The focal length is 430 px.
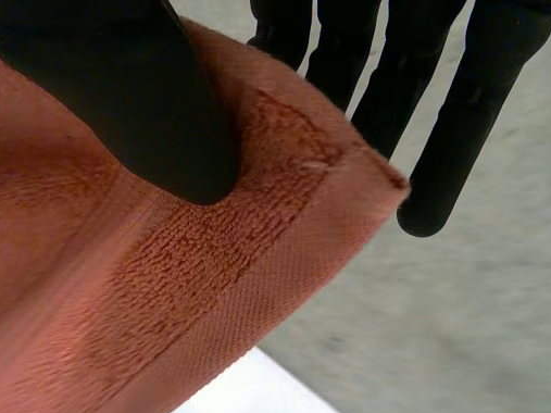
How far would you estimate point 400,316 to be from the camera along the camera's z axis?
0.518 m

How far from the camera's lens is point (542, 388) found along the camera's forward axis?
0.455m

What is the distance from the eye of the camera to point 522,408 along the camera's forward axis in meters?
0.463

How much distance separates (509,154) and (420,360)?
0.263 metres

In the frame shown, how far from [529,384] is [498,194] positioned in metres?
0.217

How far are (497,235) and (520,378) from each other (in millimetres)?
164

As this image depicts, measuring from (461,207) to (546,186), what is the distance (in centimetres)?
9.0

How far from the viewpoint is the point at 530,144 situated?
0.466m

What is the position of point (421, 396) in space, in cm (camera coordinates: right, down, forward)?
(17.8, 23.2, 50.7)

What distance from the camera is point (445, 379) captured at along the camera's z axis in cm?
49.6

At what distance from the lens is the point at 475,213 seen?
19.18 inches

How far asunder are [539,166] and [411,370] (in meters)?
0.279

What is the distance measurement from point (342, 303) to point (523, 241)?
0.224 meters

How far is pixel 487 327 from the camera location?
0.479m

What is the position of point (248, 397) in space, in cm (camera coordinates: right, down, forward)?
(-3.1, 21.6, 47.8)

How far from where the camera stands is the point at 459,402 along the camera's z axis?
0.489 meters

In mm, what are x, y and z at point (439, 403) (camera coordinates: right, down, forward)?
(198, 238, 498)

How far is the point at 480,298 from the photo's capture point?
1.583ft
